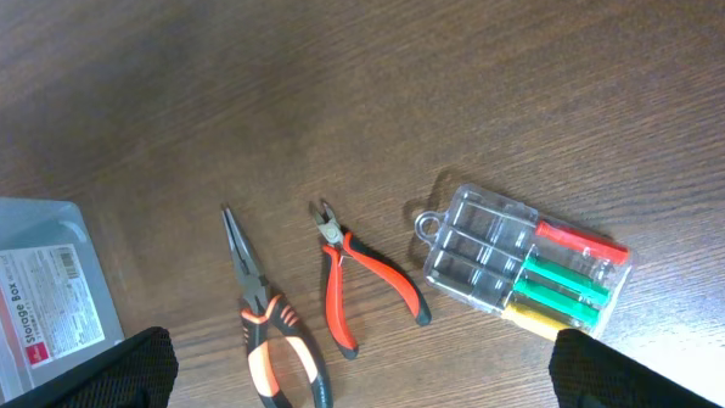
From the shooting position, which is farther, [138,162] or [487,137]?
[138,162]

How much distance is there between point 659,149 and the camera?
9.52 inches

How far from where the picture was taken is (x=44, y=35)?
34.6 cm

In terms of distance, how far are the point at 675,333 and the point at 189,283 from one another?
0.34 m

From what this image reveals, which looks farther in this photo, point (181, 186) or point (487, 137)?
point (181, 186)

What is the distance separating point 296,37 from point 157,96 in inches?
5.00

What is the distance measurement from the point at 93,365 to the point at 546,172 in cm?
25.6

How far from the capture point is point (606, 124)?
24.8 cm

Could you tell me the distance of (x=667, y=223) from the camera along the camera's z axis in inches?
9.51

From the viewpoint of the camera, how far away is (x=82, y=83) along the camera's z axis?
338 millimetres

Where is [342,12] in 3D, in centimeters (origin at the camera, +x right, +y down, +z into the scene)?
(-1.5, -13.8, 28.5)

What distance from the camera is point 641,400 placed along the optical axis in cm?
6.6

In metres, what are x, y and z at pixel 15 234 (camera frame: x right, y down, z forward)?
(-0.241, 0.021, 0.270)

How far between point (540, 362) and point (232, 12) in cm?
33.7

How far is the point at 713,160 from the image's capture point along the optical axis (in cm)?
23.6

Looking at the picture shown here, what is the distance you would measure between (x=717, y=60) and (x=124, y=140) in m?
0.42

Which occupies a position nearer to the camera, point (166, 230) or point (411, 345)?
point (411, 345)

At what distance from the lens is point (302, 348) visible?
28.0cm

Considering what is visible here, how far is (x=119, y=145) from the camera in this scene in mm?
330

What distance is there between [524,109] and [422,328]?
16.3cm

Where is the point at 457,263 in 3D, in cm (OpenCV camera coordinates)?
(6.4, 4.0, 26.5)
